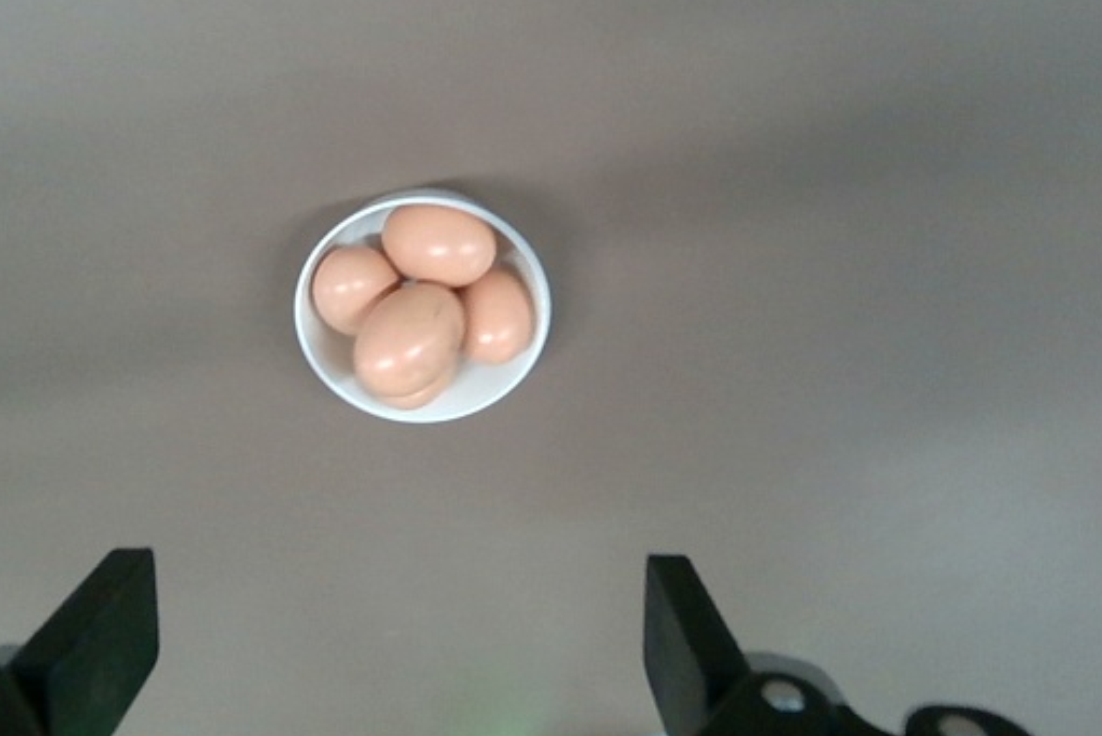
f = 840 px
<question>In the real world, how wide is the brown egg near column 445, row 244, in metres?</question>
<answer>0.034</answer>
<question>Give an estimate of the distance between the brown egg near column 445, row 244 and the white bowl near column 479, row 385. Give it in metres.</question>
<answer>0.078</answer>
<question>Work out how long the brown egg near column 445, row 244 is. Give it in metres.</question>
<answer>0.053</answer>
<question>The white bowl near column 479, row 385 is how far from the camera, in metres?</question>
<answer>0.413</answer>
